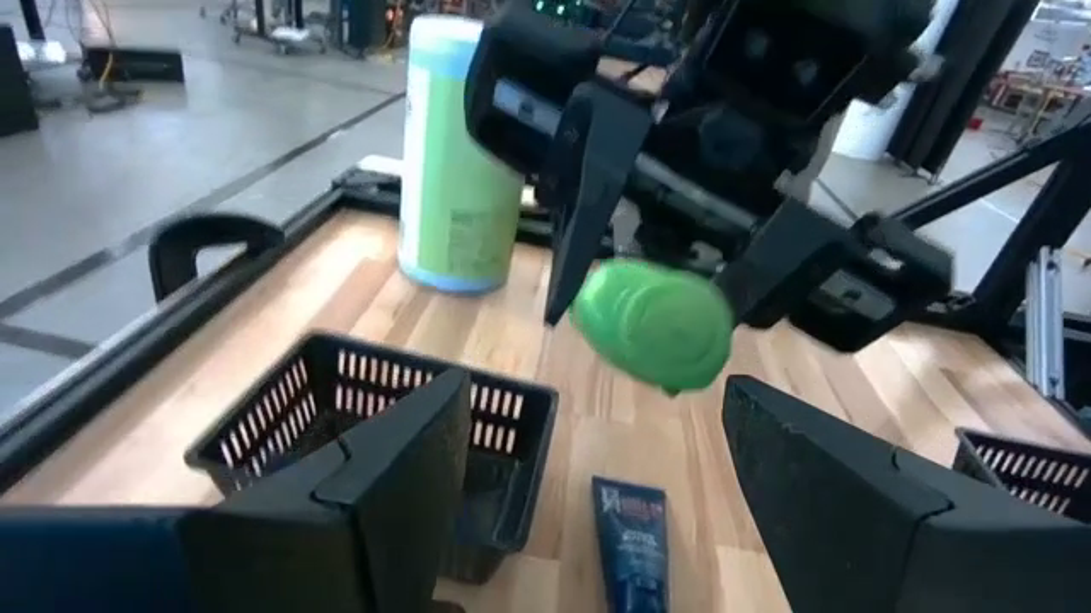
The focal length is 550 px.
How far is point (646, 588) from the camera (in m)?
0.257
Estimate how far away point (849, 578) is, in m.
0.069
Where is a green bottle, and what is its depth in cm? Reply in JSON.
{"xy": [653, 317], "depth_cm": 11.2}
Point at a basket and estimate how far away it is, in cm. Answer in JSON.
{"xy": [338, 380], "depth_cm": 33.8}
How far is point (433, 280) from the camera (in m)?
0.493
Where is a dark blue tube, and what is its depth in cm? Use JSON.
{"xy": [631, 504], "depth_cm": 31.8}
